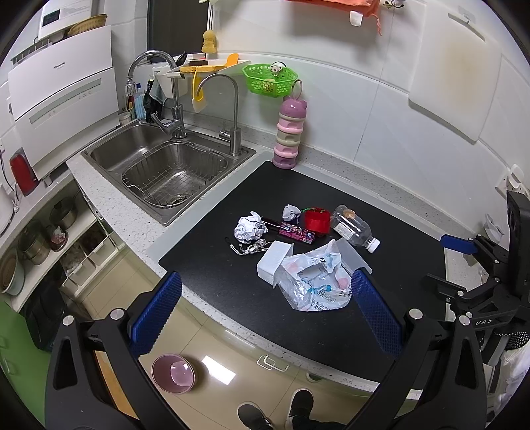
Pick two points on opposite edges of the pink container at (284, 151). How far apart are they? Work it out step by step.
Real size ≈ 7.3 cm
Edges: (273, 149), (297, 153)
Apparent size = √((297 − 273)² + (153 − 149)²) = 24 px
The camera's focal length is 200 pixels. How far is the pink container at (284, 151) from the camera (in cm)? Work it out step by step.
Distance = focal length × real size ÷ apparent size = 200 × 7.3 ÷ 24 = 60.8 cm
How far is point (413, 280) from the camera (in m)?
0.374
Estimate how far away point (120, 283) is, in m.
1.073
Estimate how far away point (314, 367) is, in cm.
25.7
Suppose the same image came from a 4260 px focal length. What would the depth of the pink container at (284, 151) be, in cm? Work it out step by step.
Distance = focal length × real size ÷ apparent size = 4260 × 7.3 ÷ 24 = 1295.8 cm
